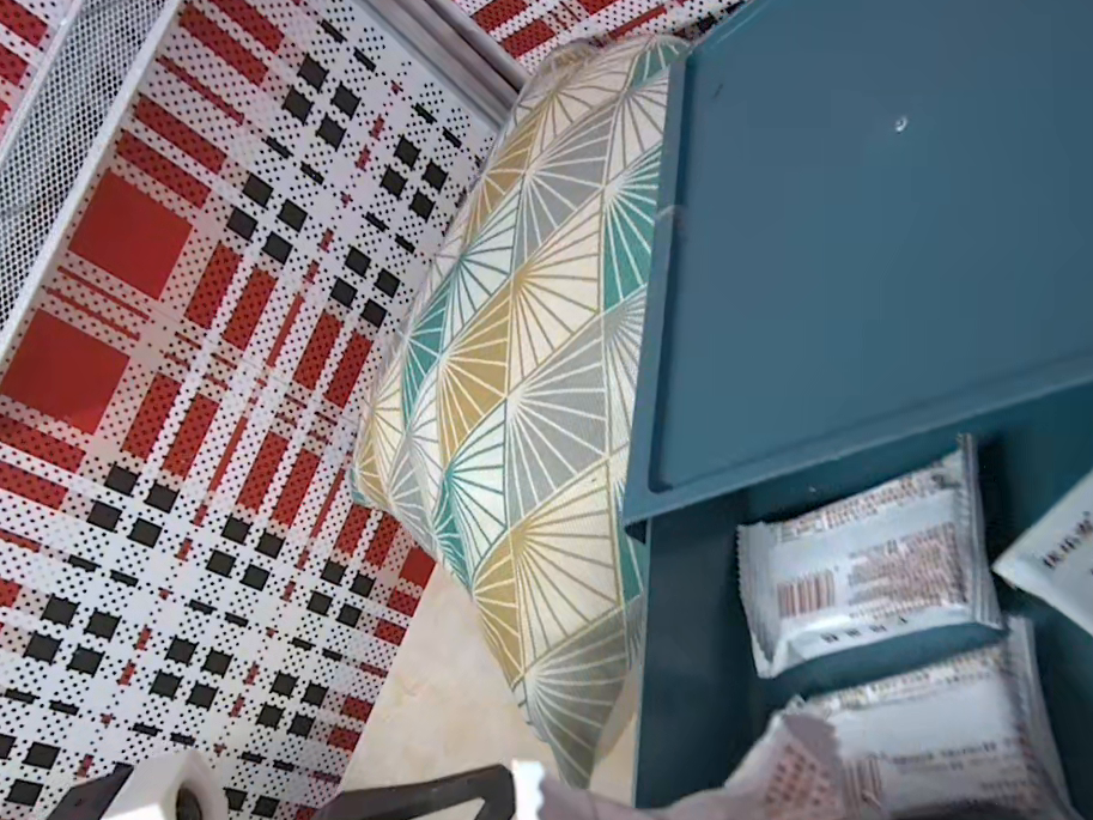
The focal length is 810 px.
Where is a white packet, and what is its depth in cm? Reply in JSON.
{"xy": [856, 572], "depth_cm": 25.2}
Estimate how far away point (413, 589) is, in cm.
84.2
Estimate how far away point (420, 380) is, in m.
0.553
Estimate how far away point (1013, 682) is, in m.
0.210
